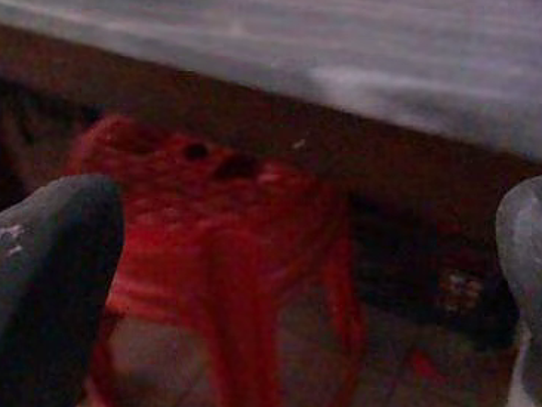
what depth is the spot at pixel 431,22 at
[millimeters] Around 314 millimeters.
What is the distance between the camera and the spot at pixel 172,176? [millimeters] Depth: 581 millimeters.
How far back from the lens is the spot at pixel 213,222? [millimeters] Roughly 539 millimeters.
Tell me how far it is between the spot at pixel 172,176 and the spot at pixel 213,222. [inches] ~2.9 inches
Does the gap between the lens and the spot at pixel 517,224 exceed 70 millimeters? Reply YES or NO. YES
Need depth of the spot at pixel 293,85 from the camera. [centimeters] 28.7 centimeters.
